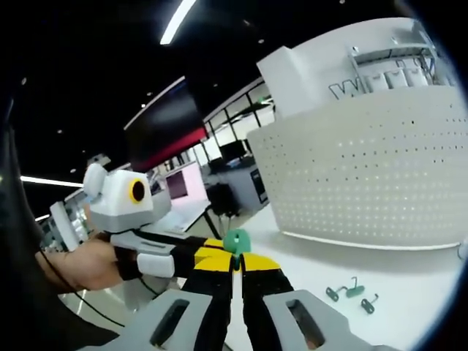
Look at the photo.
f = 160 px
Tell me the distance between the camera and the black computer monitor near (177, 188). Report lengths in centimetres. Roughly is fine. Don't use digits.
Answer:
Ninety-one centimetres.
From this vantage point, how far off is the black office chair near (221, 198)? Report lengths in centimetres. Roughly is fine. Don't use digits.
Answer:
Two hundred seventy-eight centimetres.
